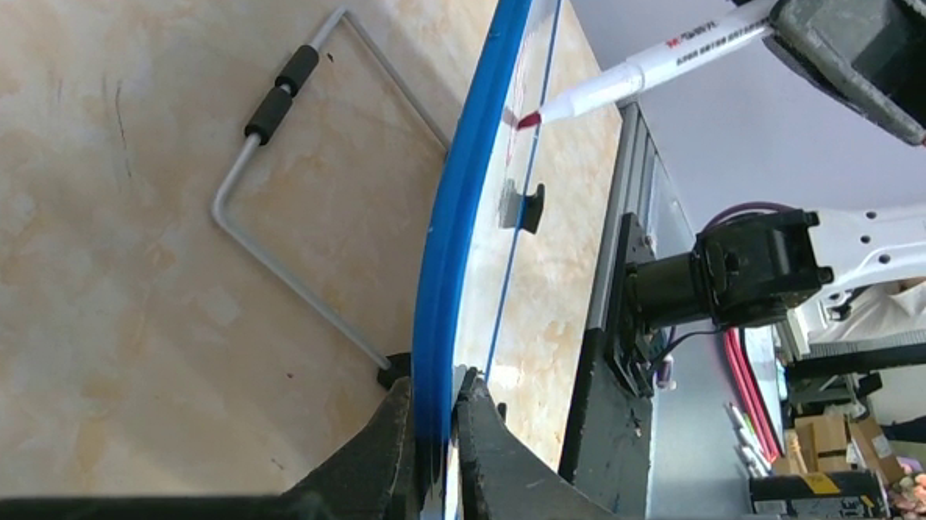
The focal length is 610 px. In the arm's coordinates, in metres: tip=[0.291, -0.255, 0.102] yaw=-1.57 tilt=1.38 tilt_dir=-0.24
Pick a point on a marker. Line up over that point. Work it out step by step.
Marker: at (744, 25)
Going straight down, the gripper lands at: (224, 438)
Error right in the image ≈ 0.037 m
Error up in the image ≈ 0.099 m
Image right, in the arm's axes = (cos(yaw), sin(yaw)) = (cos(-1.57), sin(-1.57)) = (0.001, -1.000)
Image up, in the arm's axes = (-sin(yaw), cos(yaw)) = (1.000, 0.001)
Move = error right × image right + error up × image up = 0.037 × (0.001, -1.000) + 0.099 × (1.000, 0.001) = (0.099, -0.037) m
New position = tip + move = (0.291, -0.255) + (0.099, -0.037) = (0.390, -0.292) m
Length of the move = √(0.099² + (-0.037)²) = 0.106 m
Already lined up (within 0.02 m)? 0.106 ≥ 0.02, so no
